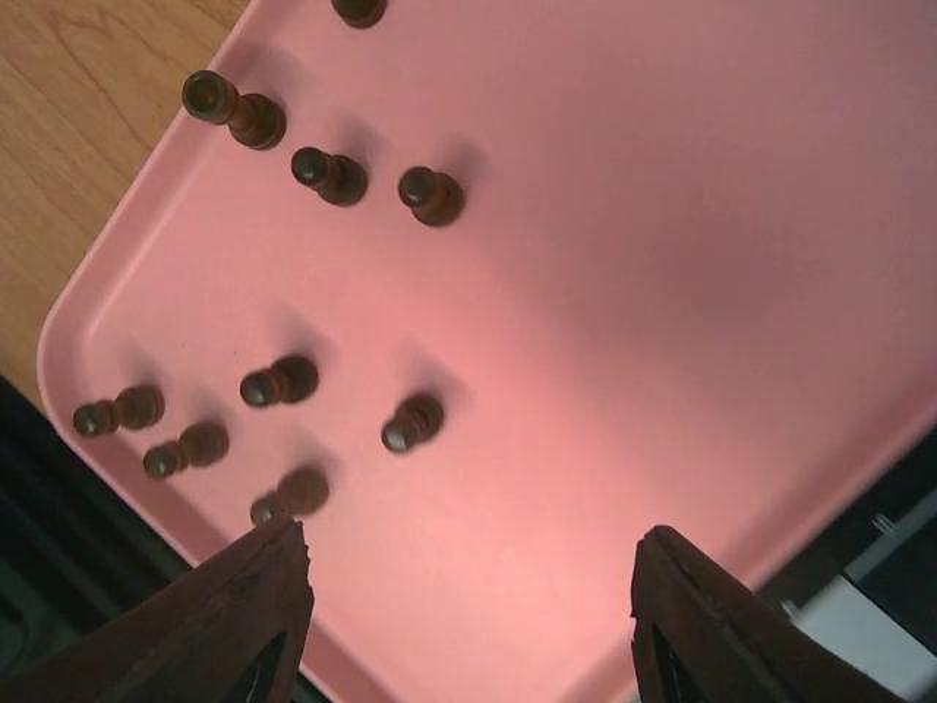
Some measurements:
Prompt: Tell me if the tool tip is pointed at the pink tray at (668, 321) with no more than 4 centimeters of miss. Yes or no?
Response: No.

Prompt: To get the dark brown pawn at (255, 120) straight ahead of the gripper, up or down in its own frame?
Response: Up.

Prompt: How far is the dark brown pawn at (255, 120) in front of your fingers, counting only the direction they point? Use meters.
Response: 0.113 meters.

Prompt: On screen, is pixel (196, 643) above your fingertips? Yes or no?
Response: No.

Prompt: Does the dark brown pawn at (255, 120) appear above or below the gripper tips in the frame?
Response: Above.

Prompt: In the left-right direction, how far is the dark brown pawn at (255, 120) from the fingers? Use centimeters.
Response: Left by 6.8 centimeters.

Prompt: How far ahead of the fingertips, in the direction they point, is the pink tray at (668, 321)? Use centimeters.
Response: 8.3 centimeters.

